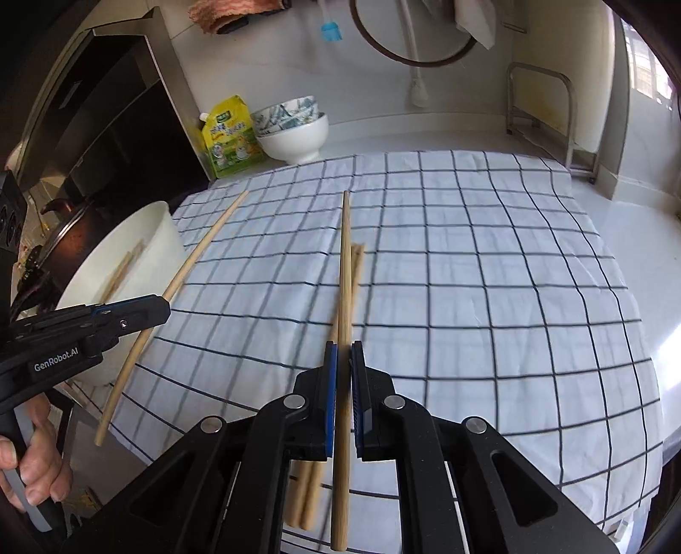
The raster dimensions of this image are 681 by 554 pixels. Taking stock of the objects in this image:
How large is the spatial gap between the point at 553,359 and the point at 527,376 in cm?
2.7

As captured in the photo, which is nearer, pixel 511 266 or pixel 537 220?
pixel 511 266

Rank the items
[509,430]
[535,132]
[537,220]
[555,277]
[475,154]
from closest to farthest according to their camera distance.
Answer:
[509,430]
[555,277]
[537,220]
[475,154]
[535,132]

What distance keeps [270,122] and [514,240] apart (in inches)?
15.38

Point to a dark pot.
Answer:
[68,222]

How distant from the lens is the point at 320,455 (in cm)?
6.6

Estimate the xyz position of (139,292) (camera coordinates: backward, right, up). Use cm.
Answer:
(-19.8, -19.5, -0.2)

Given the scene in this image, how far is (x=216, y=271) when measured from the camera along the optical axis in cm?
28.2

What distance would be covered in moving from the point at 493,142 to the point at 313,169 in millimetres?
334

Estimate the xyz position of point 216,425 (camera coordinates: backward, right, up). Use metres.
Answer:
(-0.064, -0.037, -0.040)

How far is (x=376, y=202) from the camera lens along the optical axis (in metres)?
0.293

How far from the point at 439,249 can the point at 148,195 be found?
70.4 centimetres

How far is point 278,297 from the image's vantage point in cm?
23.0

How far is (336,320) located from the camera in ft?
0.663

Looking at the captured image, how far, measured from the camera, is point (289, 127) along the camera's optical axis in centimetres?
36.2

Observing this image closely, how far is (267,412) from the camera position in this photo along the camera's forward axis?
2.82 inches

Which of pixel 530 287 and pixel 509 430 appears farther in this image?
pixel 530 287

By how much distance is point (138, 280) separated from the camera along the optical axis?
7.70 inches
